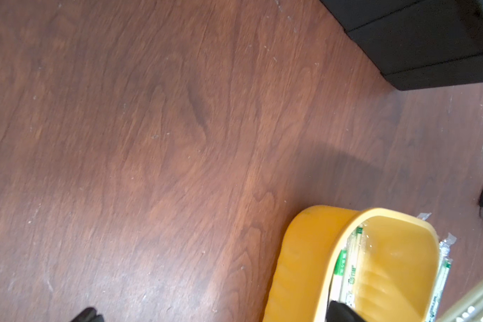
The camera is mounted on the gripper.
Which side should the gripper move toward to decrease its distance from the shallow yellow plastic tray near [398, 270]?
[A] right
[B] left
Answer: A
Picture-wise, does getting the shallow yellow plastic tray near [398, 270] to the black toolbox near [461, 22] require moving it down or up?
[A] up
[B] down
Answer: A
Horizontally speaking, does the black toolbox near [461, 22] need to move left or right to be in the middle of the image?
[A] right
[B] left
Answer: B
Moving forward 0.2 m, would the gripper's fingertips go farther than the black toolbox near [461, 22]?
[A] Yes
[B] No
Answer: A
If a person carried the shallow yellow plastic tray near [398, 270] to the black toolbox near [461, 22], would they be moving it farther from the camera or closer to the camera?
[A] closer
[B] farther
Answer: A
